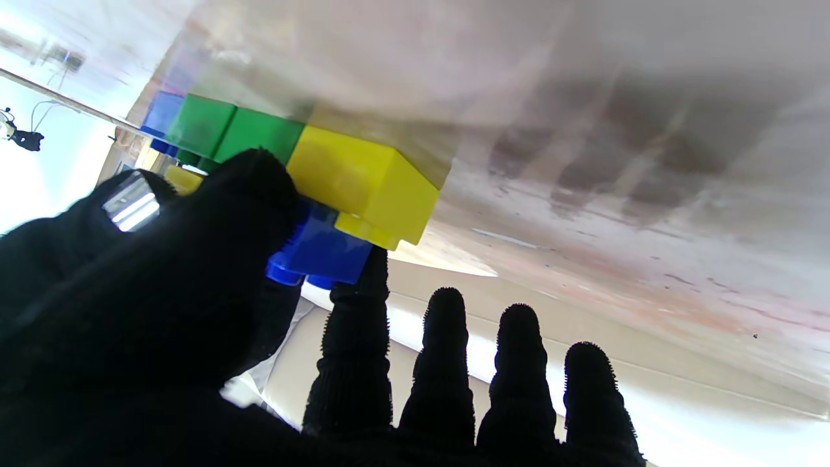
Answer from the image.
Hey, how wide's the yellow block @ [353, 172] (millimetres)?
22 millimetres

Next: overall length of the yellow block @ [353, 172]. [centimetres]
4.1 centimetres

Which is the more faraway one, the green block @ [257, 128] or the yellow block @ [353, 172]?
the green block

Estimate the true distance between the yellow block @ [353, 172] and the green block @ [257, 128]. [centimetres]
4.1 centimetres

